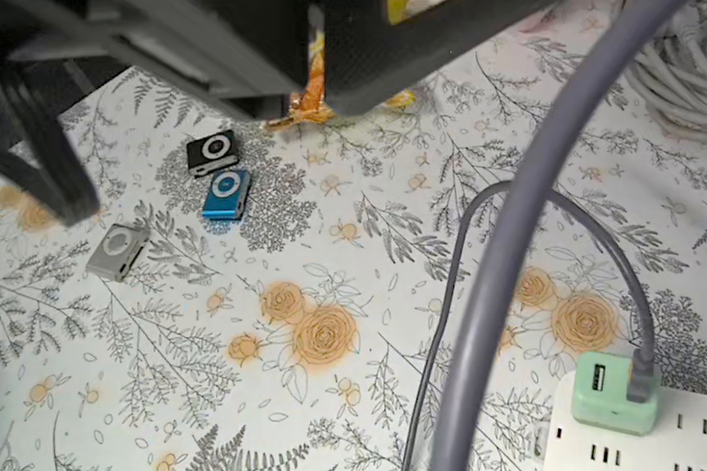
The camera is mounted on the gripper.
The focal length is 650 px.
the small green charger near (607, 379) grip opening (centimeters): 4
the small green charger near (607, 379) range from camera (centimeters): 33
